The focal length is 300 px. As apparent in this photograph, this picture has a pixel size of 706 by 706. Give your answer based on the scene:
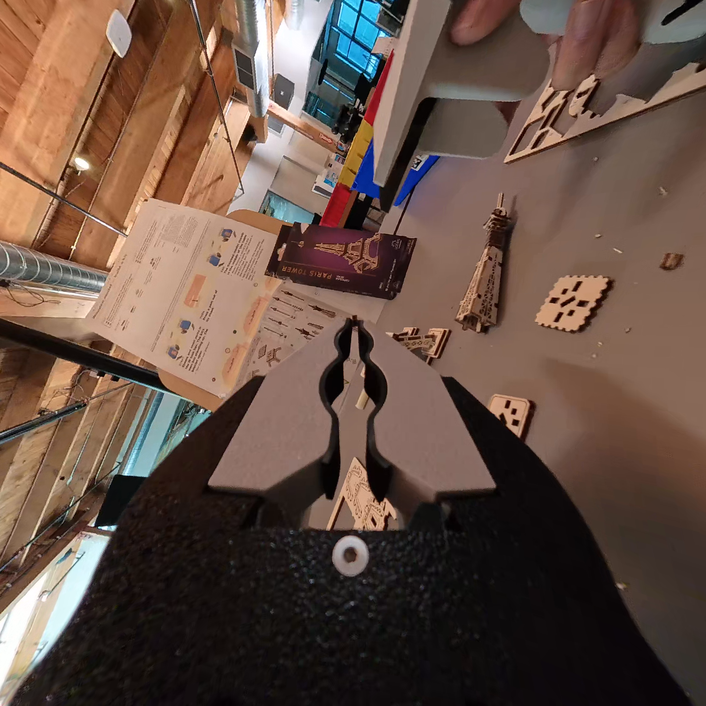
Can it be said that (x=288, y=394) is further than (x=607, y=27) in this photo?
No

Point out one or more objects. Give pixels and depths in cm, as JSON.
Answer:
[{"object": "lattice wooden spire", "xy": [484, 281], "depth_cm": 19.8}]

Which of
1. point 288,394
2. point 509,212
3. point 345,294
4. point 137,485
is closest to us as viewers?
point 288,394

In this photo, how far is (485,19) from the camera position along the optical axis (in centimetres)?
11.1

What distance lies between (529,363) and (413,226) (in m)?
0.364

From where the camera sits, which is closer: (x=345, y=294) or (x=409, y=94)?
(x=409, y=94)

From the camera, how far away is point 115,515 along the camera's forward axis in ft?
5.241

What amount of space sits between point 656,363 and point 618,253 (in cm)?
5.8

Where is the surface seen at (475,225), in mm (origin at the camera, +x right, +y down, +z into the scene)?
(112, -116, 270)

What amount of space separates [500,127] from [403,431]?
18.3 centimetres

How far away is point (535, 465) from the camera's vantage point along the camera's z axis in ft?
0.229

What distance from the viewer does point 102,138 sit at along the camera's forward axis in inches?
131.89

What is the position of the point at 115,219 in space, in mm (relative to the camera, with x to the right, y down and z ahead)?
(-2952, -1663, 3684)

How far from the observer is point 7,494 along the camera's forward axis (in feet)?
13.427

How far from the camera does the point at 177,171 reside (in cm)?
488.0

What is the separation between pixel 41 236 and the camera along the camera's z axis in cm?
308.6

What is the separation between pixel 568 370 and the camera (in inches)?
5.28

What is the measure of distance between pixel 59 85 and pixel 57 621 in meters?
7.277
